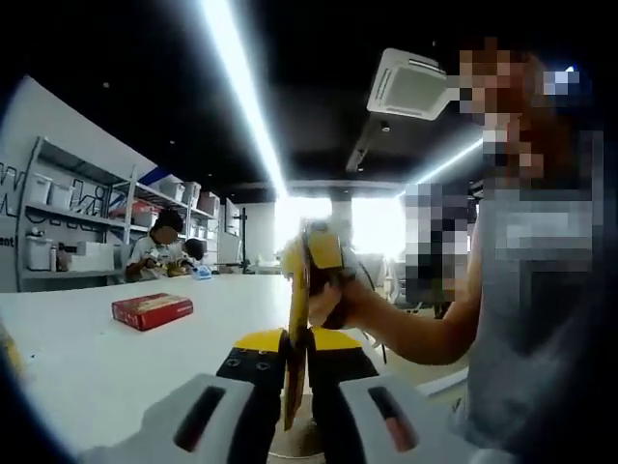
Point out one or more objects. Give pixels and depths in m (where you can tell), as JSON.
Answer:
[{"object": "yellow coffee pouch", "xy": [298, 309], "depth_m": 0.111}, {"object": "red box", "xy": [152, 310], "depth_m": 0.389}, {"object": "white table", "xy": [87, 358]}]

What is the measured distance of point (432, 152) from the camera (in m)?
2.936

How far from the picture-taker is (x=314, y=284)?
213 mm

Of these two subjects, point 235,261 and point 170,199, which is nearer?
point 235,261

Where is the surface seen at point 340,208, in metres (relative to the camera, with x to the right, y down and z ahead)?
(0.993, -0.667, 5.237)

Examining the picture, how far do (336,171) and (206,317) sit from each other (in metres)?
4.237

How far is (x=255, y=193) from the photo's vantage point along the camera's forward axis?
5.223 meters

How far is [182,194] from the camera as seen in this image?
3.085m

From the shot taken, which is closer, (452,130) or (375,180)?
(452,130)

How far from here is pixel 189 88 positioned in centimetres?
157.0

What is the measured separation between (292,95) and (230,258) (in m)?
2.025

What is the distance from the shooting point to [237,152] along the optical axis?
3.198 m

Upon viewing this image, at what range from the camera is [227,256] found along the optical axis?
2.172m

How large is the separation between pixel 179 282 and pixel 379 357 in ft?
4.235

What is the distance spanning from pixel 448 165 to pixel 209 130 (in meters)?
4.355

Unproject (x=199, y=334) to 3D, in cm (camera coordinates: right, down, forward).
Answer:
(-24.7, 24.3, 40.0)

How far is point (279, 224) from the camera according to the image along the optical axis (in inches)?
202.76

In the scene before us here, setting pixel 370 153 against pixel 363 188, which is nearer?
pixel 370 153
